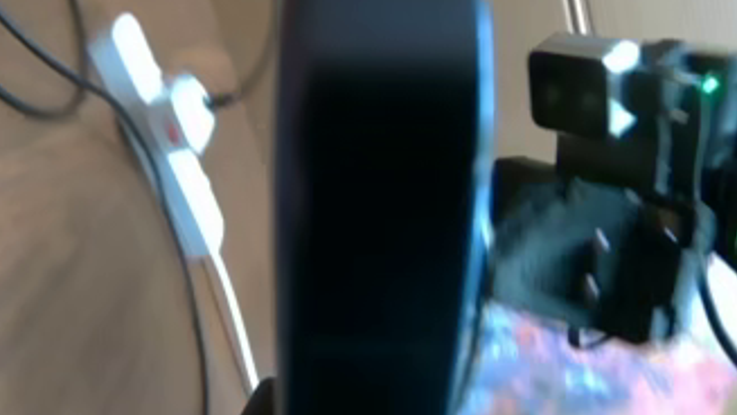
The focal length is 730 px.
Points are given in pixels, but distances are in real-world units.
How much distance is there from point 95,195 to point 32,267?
0.098 metres

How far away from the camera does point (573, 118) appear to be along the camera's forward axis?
342mm

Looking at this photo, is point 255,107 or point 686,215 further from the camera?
point 255,107

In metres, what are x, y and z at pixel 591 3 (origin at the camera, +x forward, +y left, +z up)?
(0.915, -0.276, 0.254)

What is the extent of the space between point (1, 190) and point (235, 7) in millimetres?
606

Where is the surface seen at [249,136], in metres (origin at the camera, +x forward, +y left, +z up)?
(0.908, 0.151, 0.089)

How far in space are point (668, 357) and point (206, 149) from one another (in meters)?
0.754

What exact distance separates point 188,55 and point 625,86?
532 millimetres

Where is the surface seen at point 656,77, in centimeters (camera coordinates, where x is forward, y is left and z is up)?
(32.9, -12.6, 5.8)

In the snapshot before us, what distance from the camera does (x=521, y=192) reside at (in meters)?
0.342

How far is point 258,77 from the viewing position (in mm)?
953

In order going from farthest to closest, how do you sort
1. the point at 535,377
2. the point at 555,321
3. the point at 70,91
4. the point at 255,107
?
the point at 535,377 → the point at 255,107 → the point at 70,91 → the point at 555,321

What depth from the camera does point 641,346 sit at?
33.4 cm

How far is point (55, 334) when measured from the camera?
396mm

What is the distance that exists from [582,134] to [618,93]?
25 millimetres

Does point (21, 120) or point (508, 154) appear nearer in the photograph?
point (21, 120)

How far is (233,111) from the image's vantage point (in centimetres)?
86.6

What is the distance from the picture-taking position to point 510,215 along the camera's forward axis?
0.329 meters

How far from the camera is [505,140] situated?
0.975m

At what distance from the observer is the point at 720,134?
0.379 meters

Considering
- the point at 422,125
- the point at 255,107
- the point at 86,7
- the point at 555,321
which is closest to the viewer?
the point at 422,125

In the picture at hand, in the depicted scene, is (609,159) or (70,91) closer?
(609,159)

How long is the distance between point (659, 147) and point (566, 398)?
0.851 m
